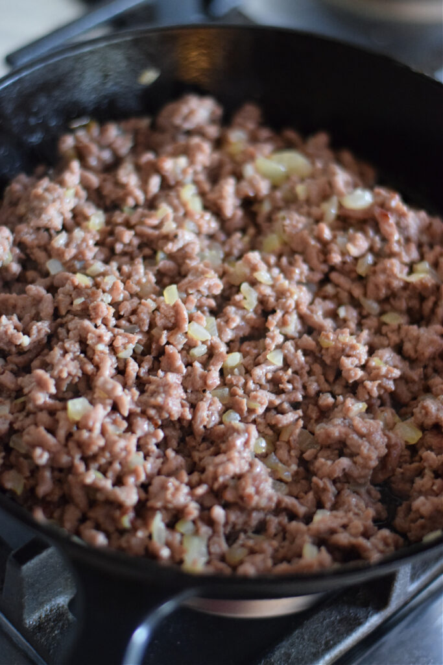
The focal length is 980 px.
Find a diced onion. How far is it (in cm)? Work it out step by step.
Location: (293, 162)
Edge pixels: (273, 153), (311, 171)
Size in pixels = sqrt((311 - 273)**2 + (171 - 153)**2) = 42 px
Physical size ~ 2.0 cm
Distance = focal length * physical size / size in pixels = 980 * 2.0 / 42 = 46.7 cm
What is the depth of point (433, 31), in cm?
53.0
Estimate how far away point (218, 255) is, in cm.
42.3
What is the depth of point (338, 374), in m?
0.403
